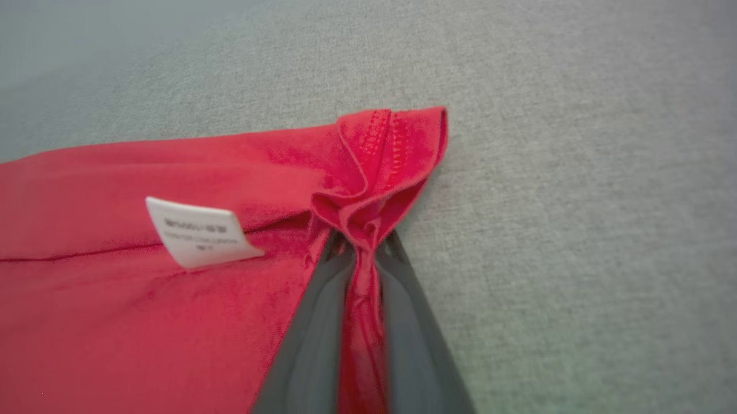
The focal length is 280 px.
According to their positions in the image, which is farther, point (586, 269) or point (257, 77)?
point (257, 77)

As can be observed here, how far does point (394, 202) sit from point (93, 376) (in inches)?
4.70

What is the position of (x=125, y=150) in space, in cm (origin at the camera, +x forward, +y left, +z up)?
(14.0, 12.4, 2.7)

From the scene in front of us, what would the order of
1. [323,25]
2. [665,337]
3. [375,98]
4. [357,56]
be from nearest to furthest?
[665,337], [375,98], [357,56], [323,25]

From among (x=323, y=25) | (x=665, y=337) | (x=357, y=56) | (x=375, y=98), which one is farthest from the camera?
(x=323, y=25)

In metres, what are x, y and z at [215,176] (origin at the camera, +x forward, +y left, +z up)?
(0.117, 0.064, 0.011)

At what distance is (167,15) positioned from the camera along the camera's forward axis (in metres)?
0.275

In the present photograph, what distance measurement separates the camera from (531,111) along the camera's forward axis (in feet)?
0.379

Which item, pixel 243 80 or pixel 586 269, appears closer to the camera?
pixel 586 269

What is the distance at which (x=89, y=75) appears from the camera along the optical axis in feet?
0.755

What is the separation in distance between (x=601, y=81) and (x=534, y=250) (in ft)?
0.291

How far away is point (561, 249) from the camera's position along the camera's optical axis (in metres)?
0.087

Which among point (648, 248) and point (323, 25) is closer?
point (648, 248)

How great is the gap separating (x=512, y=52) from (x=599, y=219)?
93 millimetres

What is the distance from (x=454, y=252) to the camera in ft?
0.302

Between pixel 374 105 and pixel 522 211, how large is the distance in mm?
79

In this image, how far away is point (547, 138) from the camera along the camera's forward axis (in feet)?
0.352

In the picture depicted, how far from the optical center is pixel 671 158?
95 mm

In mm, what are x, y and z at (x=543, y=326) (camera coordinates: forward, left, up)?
(78, -50, -35)

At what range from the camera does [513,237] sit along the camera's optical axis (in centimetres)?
9.1

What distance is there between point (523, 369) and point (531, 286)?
0.077ft

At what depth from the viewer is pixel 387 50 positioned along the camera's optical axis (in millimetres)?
154
